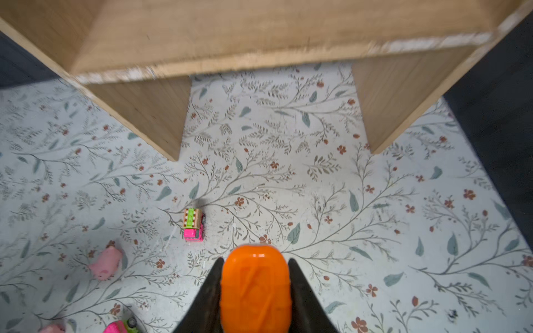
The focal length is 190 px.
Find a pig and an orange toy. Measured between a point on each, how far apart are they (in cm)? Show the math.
Pig: at (104, 267), depth ≈ 30.1 cm
Orange toy: at (256, 302), depth ≈ 6.6 cm
Gap across the image ≈ 26.9 cm
Depth gap = 30.1 - 6.6 = 23.5 cm
Distance = sqrt(gap across the image^2 + depth gap^2) = sqrt(26.9^2 + 23.5^2) = 35.7 cm
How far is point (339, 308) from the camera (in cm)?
26.3
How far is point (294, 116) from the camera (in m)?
0.39
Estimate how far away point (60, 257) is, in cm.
33.9
